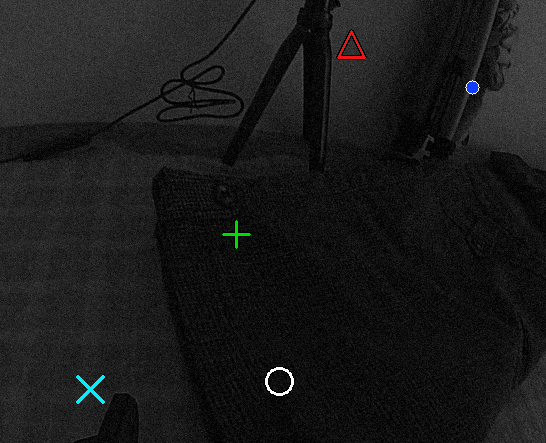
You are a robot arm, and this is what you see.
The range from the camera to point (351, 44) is 43.3 centimetres.
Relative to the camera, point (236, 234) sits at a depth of 27.0 centimetres.
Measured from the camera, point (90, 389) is 18.7 centimetres away.
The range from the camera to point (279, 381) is 20.8 centimetres.
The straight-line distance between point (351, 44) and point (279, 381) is 37.6 centimetres.
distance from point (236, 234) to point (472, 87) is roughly 33.5 centimetres
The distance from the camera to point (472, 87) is 41.3 centimetres.
